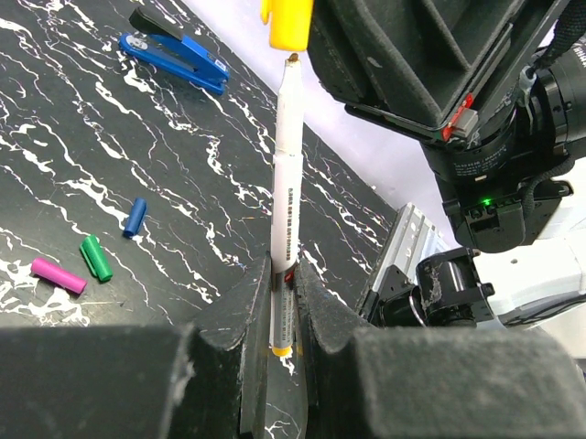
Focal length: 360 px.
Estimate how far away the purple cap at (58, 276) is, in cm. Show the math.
Physical size: about 4.2 cm
Edges: (32, 263), (83, 288)
Apparent size = sqrt((83 - 32)^2 + (288 - 263)^2) = 57 px
Depth = focal length * physical size / apparent size = 360 * 4.2 / 57 = 26.5 cm
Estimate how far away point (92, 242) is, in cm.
31.4
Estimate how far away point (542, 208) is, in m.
0.244
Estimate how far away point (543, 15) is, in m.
0.144
